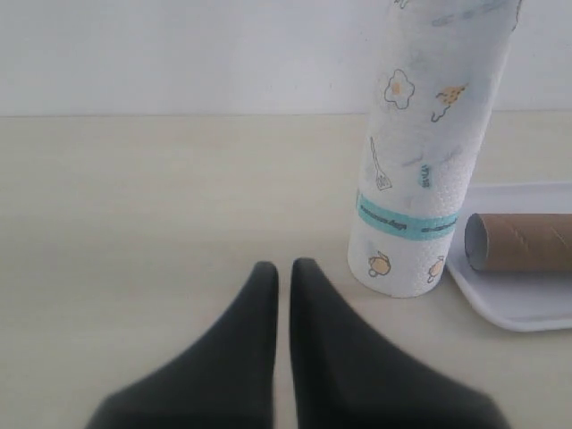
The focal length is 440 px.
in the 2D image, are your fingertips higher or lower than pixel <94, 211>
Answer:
Lower.
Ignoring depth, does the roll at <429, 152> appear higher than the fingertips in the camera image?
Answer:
Yes.
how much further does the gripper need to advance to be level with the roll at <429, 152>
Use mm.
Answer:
186 mm.
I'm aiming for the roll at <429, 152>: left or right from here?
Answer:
Right.
